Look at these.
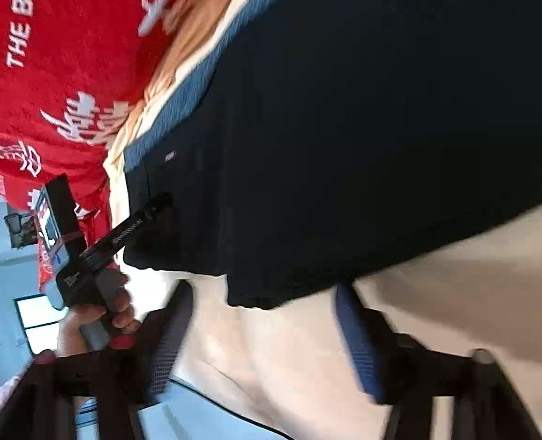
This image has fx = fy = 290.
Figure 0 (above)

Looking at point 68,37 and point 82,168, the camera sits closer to point 68,37.
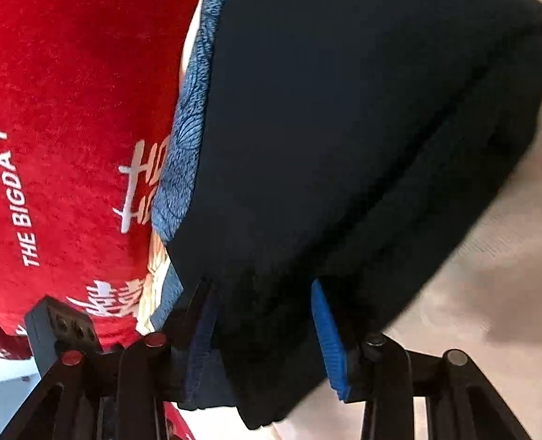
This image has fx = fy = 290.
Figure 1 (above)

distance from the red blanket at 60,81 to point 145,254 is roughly 303 millimeters
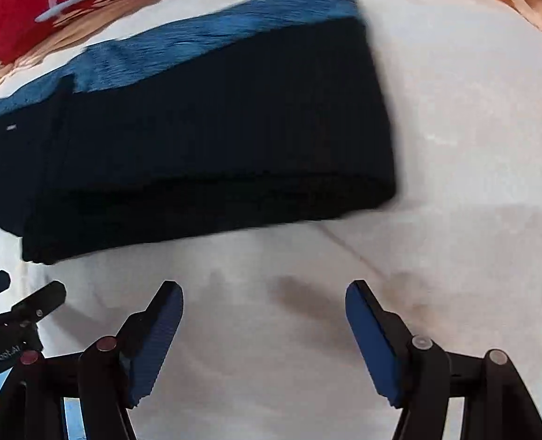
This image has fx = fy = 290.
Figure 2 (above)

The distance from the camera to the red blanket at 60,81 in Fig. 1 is 174 millimeters.
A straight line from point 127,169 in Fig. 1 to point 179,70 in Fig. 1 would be 117 millimeters long.
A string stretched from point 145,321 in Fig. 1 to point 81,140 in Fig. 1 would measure 476 millimeters.
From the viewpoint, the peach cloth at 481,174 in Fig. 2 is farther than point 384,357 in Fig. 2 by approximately 66 millimeters.
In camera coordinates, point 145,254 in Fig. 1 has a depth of 422 millimeters.
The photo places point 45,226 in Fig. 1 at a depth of 316 millimeters.
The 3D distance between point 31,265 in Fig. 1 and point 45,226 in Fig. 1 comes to 139 millimeters.
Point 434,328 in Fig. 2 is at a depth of 139 millimeters.
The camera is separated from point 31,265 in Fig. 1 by 374 millimeters.
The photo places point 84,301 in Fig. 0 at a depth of 294 millimeters.
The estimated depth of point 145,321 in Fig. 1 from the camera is 578 millimeters.
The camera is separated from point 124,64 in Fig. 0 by 306 millimeters.
